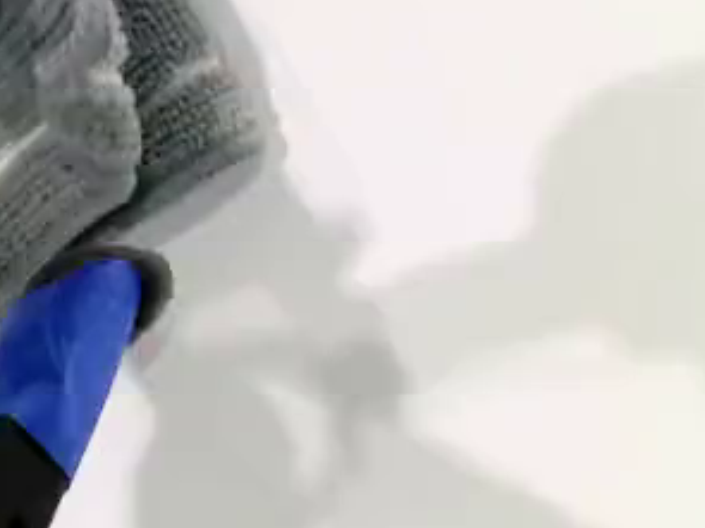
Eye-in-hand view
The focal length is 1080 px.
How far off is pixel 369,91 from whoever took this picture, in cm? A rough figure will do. 17 cm
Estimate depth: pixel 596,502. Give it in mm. 174 mm
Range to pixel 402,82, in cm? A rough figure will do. 17 cm
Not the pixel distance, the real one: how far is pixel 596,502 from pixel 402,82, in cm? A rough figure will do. 7 cm
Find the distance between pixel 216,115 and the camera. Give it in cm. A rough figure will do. 17 cm
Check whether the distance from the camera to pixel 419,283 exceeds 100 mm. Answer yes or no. Yes
